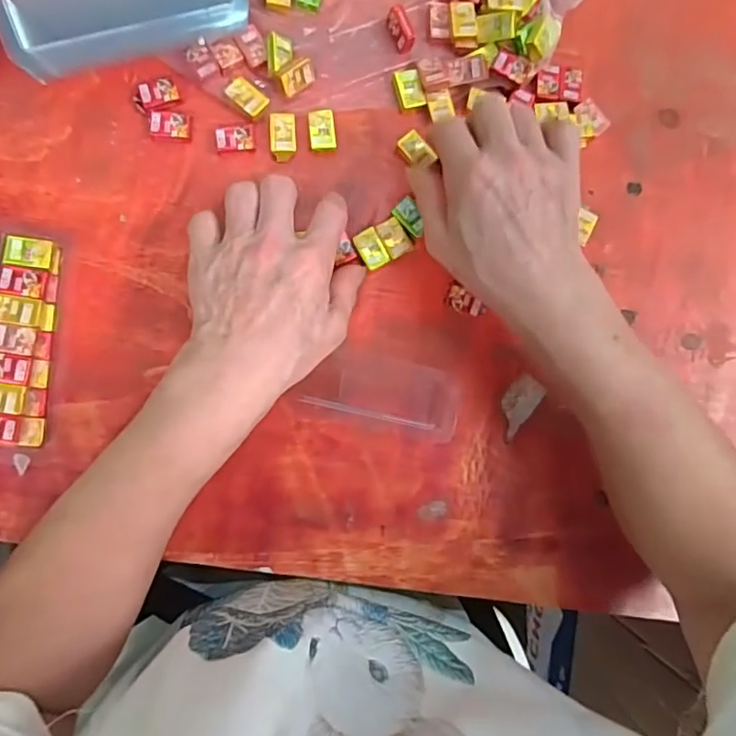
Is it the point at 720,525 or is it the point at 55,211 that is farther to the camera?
the point at 55,211

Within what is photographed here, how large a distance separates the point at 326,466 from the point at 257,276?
0.441ft

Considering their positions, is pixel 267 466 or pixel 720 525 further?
pixel 267 466

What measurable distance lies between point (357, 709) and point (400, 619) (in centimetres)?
6.5

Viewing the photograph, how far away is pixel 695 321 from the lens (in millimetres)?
402

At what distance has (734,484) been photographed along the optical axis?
301 mm

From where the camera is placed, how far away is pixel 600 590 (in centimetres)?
38.9

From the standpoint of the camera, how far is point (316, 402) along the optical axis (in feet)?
1.172

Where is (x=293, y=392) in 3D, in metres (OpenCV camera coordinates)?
(-0.049, 0.015, 0.355)

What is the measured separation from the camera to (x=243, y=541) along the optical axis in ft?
1.151

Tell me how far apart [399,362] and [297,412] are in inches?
2.92

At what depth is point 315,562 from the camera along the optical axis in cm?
35.4

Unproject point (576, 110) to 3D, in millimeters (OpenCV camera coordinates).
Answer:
(146, -182, 386)

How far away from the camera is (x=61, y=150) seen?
1.115 feet

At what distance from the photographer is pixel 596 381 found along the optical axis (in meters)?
0.301

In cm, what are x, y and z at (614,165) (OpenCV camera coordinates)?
(17.7, -14.6, 39.7)

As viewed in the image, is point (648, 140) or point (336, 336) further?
point (648, 140)

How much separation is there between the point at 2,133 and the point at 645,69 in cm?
44.6

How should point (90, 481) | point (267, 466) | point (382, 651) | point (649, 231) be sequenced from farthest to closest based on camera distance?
point (649, 231)
point (267, 466)
point (382, 651)
point (90, 481)

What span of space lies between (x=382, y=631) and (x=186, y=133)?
0.326m

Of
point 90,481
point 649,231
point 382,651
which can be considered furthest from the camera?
point 649,231

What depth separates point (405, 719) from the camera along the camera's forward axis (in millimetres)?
281

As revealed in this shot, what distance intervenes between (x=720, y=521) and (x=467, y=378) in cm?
15.6
